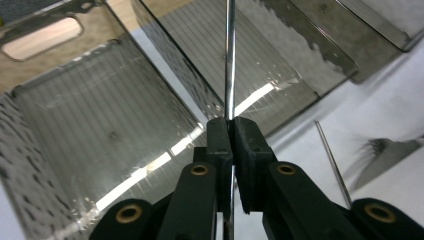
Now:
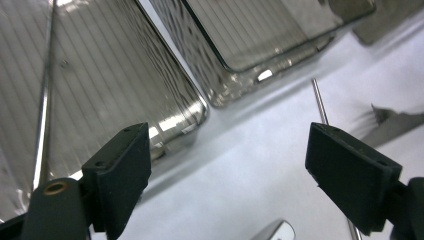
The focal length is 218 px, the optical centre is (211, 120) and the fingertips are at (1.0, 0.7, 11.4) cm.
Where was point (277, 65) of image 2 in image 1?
[287, 115]
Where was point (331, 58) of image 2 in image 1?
[329, 99]
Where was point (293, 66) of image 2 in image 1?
[299, 113]
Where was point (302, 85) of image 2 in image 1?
[307, 127]
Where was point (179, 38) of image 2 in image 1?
[202, 103]
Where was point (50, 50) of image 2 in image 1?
[99, 122]
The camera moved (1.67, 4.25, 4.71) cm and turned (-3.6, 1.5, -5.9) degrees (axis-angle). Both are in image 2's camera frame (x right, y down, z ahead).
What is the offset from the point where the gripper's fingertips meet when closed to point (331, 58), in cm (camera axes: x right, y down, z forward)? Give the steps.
In image 1: (329, 99)
Lens distortion: small
With the camera's turn undone = (329, 99) rotated by (3.6, -1.5, 5.9) degrees = (325, 97)
Disparity in y = 97 - 58 = 39 px
Pixels from centre = 97 - 120 = -23 px
Depth = (focal length × move down - pixels from centre × move ahead) / disparity = (218 × 4.25 - (-23) × 4.71) / 39 = (926.5 - (-108.33)) / 39 = 1034.83 / 39 = 26.5 cm
Right of the camera = (x - centre x) × depth / focal length = (331 - 211) × 26.5 / 218 = 14.6 cm
Down from the camera = (y - centre y) × depth / focal length = (58 - 120) × 26.5 / 218 = -7.5 cm
From the fingertips = (right, down, depth) - fingertips = (14.6, -7.5, 26.5) - (1.0, 0.7, 11.4) = (13.6, -8.2, 15.1) cm
If I closed now, would that point be between the fingertips? no
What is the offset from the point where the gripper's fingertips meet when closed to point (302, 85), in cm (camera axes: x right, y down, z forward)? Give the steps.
In image 1: (307, 127)
Lens distortion: small
With the camera's turn undone = (307, 127) rotated by (3.6, -1.5, 5.9) degrees = (300, 123)
Disparity in y = 123 - 85 = 38 px
Pixels from centre = 123 - 120 = 3 px
Depth = (focal length × move down - pixels from centre × move ahead) / disparity = (218 × 4.25 - 3 × 4.71) / 38 = (926.5 - 14.13) / 38 = 912.37 / 38 = 24.0 cm
Right of the camera = (x - centre x) × depth / focal length = (302 - 211) × 24.0 / 218 = 10.0 cm
Down from the camera = (y - centre y) × depth / focal length = (85 - 120) × 24.0 / 218 = -3.9 cm
From the fingertips = (right, down, depth) - fingertips = (10.0, -3.9, 24.0) - (1.0, 0.7, 11.4) = (9.0, -4.6, 12.6) cm
If I closed now, would that point be between the fingertips? no
